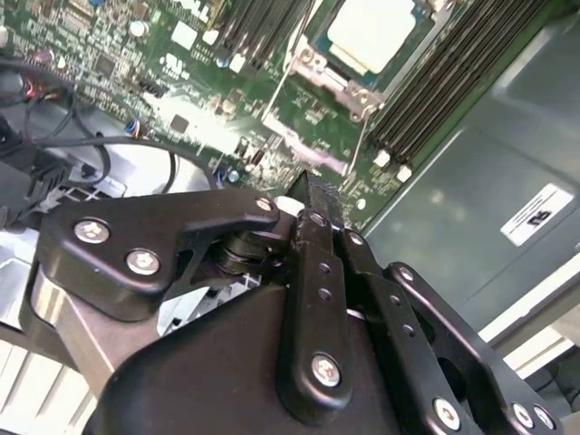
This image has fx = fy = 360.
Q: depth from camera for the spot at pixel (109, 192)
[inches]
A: 11.4
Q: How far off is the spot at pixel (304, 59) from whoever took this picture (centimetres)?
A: 23.1
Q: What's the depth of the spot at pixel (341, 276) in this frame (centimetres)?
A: 9.7
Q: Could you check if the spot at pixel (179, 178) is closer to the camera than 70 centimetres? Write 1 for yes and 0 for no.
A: 1
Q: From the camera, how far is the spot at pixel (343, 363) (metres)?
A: 0.068
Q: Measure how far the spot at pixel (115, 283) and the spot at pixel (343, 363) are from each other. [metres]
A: 0.045
